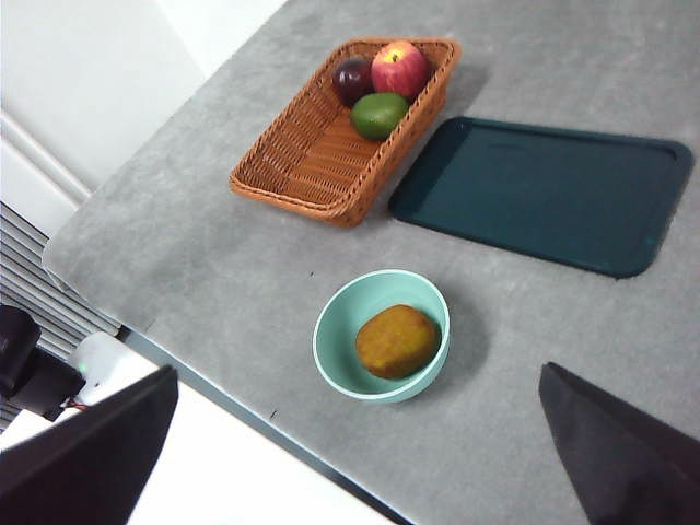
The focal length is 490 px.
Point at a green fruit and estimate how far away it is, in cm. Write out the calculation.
Pixel: (377, 112)
Opposite edges: (360, 133), (392, 93)
Size in the image = √((392 - 360)² + (133 - 93)²) = 51 px
Actual size ≈ 6.0 cm
Distance = focal length · actual size / size in the image = 490 · 6.0 / 51 = 57.6 cm
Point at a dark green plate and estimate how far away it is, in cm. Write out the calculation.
Pixel: (582, 199)
Opposite edges: (421, 152), (670, 216)
Size in the image = √((670 - 421)² + (216 - 152)²) = 257 px
Actual size ≈ 26.7 cm
Distance = focal length · actual size / size in the image = 490 · 26.7 / 257 = 50.9 cm
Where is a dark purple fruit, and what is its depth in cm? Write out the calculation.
Pixel: (351, 76)
Opposite edges: (332, 83), (370, 80)
Size in the image = √((370 - 332)² + (83 - 80)²) = 38 px
Actual size ≈ 5.2 cm
Distance = focal length · actual size / size in the image = 490 · 5.2 / 38 = 67.1 cm
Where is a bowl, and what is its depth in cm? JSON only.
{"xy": [373, 292], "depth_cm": 45.7}
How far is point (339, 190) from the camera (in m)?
0.596
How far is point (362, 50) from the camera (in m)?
0.671
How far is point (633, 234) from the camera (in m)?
0.434
